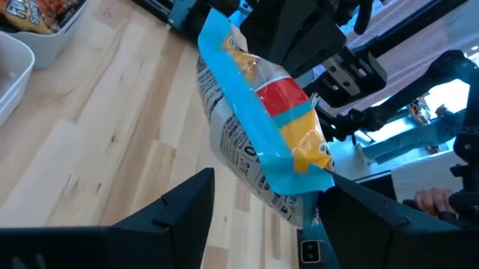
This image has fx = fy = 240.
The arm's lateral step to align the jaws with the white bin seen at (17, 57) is 0.266 meters left.
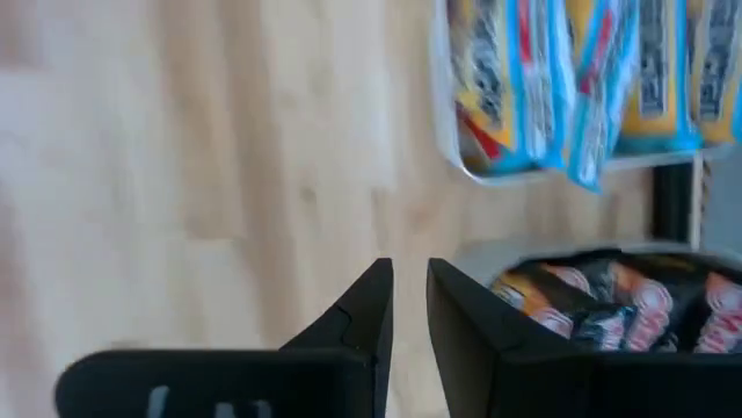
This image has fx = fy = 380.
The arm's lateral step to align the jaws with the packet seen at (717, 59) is 0.195 meters right.
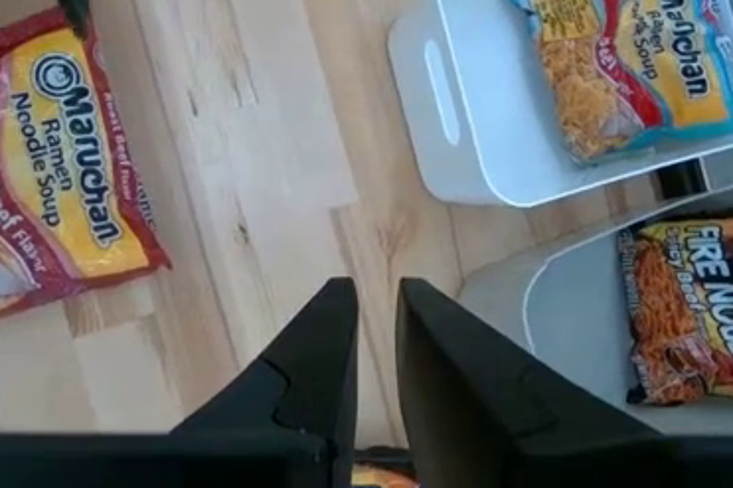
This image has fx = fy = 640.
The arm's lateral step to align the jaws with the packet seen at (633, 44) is 0.181 meters right.
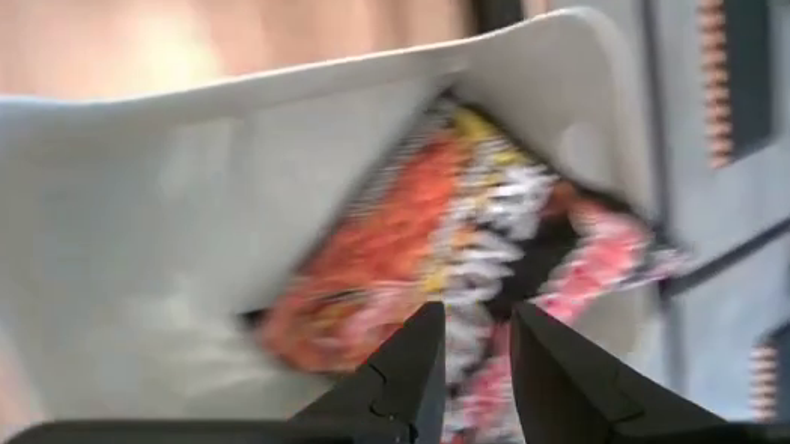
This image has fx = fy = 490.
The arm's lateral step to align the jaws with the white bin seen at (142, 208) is 0.110 meters left.
